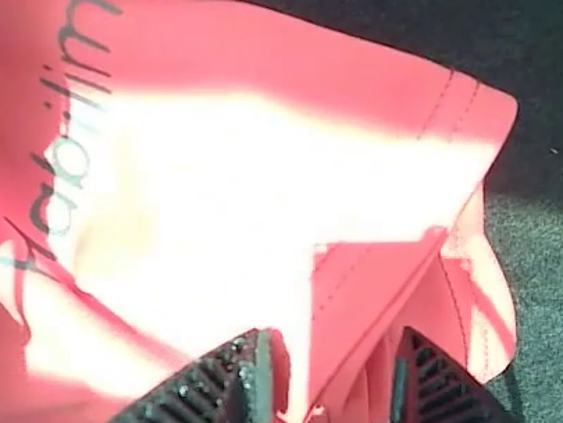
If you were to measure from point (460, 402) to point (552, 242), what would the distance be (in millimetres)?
103

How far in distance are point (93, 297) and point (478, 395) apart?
3.79 inches

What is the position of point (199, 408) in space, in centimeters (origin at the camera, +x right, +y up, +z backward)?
(-1.4, -3.4, -10.8)

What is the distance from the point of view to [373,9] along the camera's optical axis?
0.175 metres

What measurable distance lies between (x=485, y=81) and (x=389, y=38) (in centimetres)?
2.9

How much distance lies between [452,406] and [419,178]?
56 mm

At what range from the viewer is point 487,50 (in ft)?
0.577

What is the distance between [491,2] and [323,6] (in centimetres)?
4.5

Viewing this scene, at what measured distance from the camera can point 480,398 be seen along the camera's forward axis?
10.7cm

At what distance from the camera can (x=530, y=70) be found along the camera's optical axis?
177 mm

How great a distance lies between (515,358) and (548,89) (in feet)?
0.282

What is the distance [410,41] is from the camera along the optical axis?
17.6cm

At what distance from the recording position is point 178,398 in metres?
0.110

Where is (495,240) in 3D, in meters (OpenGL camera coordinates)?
(0.065, -0.009, -0.192)

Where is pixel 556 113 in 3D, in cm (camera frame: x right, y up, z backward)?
(7.7, 2.7, -18.0)

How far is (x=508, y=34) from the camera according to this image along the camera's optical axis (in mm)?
174

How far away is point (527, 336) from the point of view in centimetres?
20.2

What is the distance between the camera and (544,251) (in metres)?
0.192
